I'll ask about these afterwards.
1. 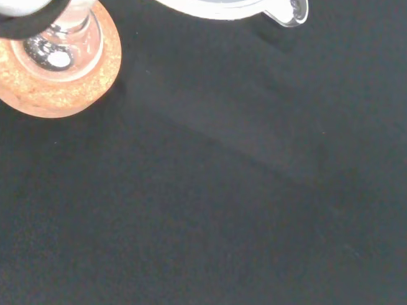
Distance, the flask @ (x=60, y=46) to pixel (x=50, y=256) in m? About 0.122 meters
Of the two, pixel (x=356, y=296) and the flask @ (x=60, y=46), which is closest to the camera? The flask @ (x=60, y=46)
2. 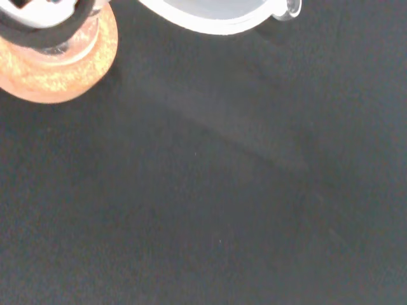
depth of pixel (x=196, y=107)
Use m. About 0.302 meters
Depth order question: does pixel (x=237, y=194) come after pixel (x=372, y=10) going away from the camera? No
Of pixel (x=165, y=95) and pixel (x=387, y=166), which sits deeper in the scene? Pixel (x=387, y=166)
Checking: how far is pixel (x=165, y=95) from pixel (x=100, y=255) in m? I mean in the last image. About 0.121 meters
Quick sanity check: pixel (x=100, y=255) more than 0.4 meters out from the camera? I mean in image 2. No
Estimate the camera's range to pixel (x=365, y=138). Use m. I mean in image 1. About 0.422 meters
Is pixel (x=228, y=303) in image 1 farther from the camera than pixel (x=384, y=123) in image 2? No
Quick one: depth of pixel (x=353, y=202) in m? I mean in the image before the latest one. About 0.403 meters
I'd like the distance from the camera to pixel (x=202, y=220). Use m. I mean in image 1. About 0.320 meters
